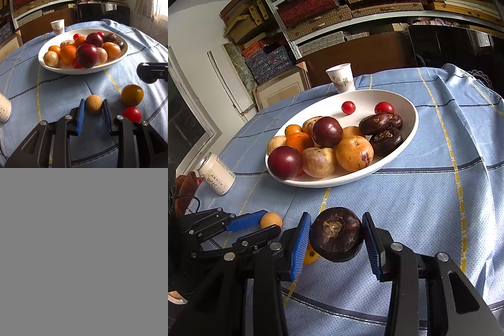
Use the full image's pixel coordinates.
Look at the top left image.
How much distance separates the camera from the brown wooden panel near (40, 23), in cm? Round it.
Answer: 75 cm
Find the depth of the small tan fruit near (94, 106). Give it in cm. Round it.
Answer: 11 cm
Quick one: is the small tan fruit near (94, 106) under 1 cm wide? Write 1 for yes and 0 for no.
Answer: 0
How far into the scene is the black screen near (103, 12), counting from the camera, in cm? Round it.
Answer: 93 cm
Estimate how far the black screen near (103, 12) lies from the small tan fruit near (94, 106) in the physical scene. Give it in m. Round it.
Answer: 1.35 m
